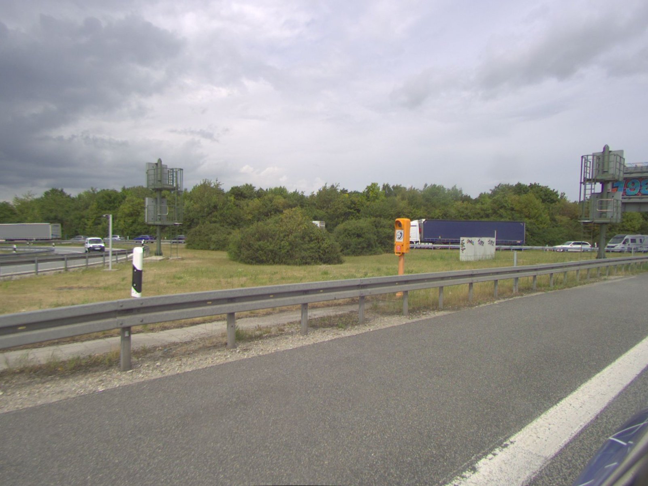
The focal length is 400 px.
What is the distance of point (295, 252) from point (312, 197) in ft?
156

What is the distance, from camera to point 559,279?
47.2ft

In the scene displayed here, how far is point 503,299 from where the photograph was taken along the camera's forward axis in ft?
33.3

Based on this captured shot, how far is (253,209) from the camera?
7313 centimetres

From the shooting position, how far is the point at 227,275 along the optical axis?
50.0 ft

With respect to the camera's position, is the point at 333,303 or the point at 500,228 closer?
the point at 333,303

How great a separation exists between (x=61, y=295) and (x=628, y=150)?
92.2 ft

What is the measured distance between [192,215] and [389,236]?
4622 centimetres

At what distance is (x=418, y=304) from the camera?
9016 mm

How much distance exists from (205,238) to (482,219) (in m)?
36.6

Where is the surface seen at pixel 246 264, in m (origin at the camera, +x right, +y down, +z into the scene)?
(-4.29, 1.15, 21.80)

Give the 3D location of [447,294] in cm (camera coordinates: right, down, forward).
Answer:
(304, 123, 1022)

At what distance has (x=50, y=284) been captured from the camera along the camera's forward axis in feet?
41.2

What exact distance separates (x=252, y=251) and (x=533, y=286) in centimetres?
1548

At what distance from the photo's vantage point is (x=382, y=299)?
9.82m

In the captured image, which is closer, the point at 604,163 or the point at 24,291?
the point at 24,291

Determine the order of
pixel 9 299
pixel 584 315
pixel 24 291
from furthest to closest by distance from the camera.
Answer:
pixel 24 291, pixel 9 299, pixel 584 315

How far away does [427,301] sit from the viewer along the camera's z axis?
9.31 metres

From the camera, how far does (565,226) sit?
213ft

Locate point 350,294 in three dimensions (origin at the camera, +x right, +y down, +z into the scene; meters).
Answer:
(0.44, 0.84, 6.84)

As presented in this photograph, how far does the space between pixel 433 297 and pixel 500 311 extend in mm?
1690

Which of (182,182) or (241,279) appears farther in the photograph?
(182,182)

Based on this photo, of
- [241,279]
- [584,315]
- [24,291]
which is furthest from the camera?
[241,279]
